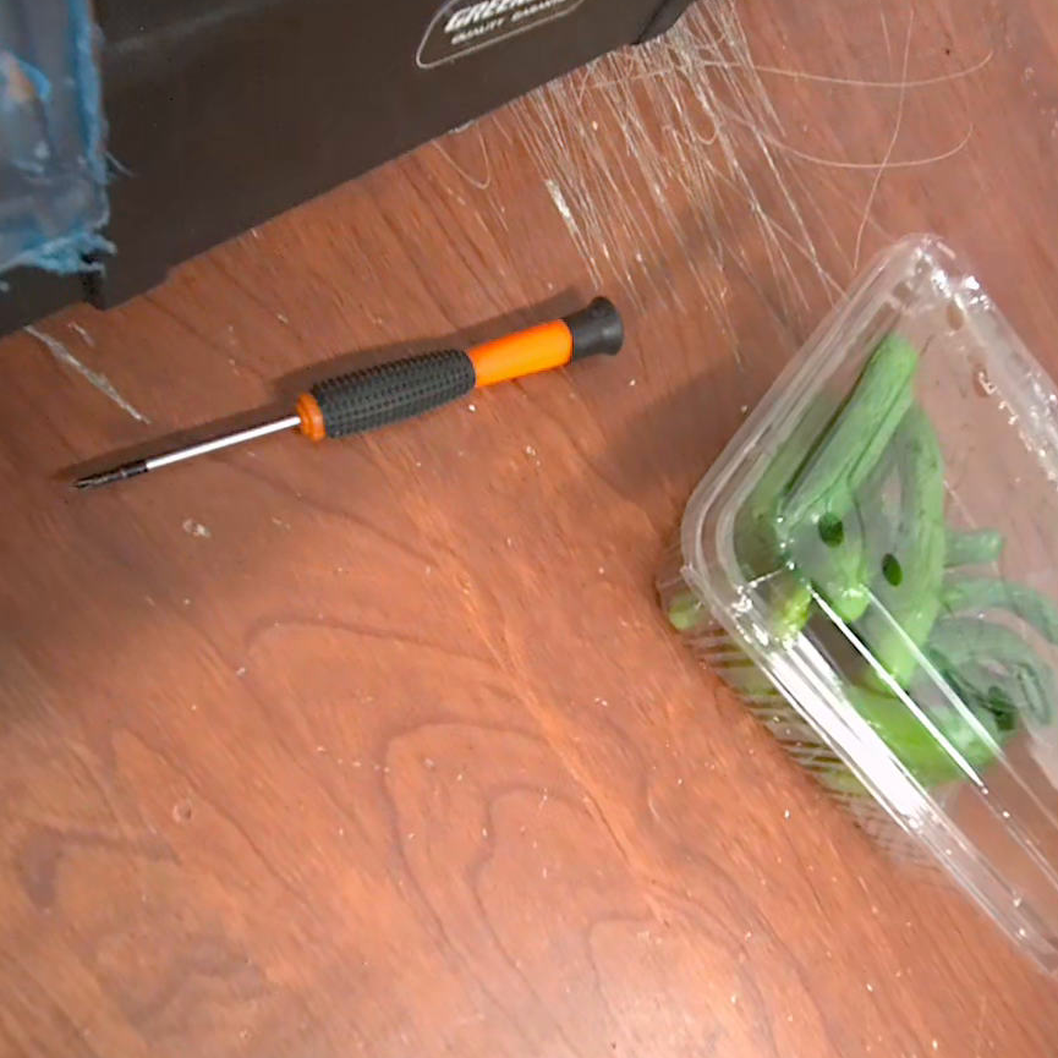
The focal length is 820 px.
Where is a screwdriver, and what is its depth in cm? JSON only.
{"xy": [357, 403], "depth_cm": 20.4}
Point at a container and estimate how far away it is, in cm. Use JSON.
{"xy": [953, 617], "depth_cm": 26.8}
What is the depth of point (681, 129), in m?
0.28
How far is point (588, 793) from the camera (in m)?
0.23
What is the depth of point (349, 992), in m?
0.20
